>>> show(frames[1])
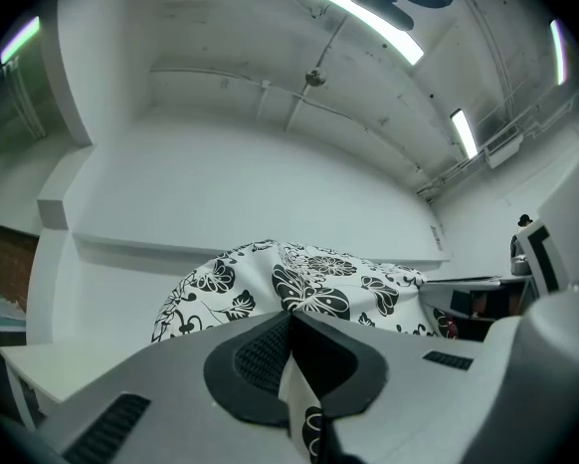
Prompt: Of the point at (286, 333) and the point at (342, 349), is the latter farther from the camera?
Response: No

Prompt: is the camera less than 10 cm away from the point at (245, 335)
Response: Yes

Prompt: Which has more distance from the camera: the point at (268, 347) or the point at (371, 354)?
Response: The point at (268, 347)

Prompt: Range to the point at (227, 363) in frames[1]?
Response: 4.5 cm

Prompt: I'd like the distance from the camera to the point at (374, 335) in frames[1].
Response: 6.4 cm

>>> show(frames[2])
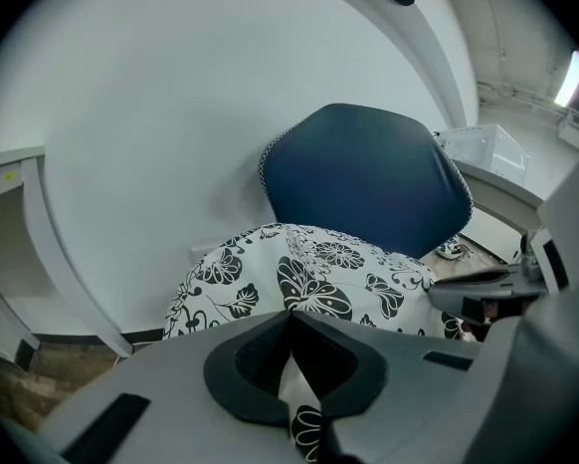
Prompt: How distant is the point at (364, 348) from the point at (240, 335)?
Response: 6.1 cm

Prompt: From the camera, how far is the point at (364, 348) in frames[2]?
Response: 5.3 cm

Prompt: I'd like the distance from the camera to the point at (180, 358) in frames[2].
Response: 4.3 cm

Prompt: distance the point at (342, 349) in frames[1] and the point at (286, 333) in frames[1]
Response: 4.3 cm

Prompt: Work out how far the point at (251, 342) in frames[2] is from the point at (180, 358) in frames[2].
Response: 3.3 cm

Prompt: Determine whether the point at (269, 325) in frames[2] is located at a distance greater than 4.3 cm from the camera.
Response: Yes

